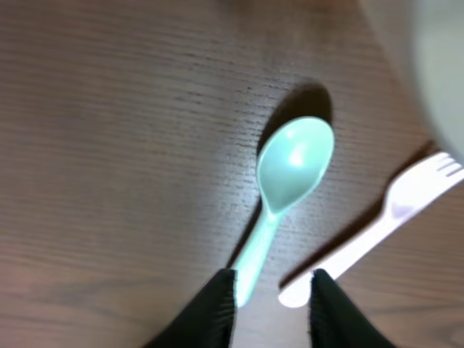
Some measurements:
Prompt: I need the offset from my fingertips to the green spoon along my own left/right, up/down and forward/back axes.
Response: 1.5 centimeters right, then 2.0 centimeters up, then 6.3 centimeters forward

